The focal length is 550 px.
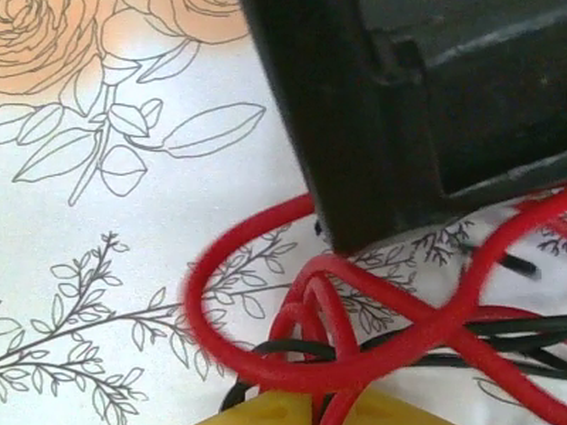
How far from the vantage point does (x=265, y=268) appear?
10.1cm

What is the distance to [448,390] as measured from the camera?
9.4 cm

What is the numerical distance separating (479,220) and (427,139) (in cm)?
4.4

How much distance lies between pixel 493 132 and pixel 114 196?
0.071 meters

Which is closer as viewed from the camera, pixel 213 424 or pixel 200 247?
pixel 213 424

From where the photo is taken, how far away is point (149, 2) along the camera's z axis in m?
0.111

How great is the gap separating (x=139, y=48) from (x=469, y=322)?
8.1 cm

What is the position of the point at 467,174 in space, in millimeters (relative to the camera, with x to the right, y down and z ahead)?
(22, -5, 66)

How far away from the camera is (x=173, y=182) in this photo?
105 mm

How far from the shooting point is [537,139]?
0.066 meters

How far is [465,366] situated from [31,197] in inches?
3.40

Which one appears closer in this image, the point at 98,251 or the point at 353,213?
the point at 353,213

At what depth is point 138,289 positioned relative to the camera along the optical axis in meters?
0.103

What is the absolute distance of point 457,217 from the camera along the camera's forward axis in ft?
0.226

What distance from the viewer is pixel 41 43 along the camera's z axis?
112mm

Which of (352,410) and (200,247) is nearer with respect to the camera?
(352,410)

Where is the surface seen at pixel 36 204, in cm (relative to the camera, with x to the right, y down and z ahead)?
(-4.7, -0.1, 10.8)

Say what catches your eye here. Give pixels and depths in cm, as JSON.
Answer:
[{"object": "black bin", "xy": [488, 41], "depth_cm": 5.8}]
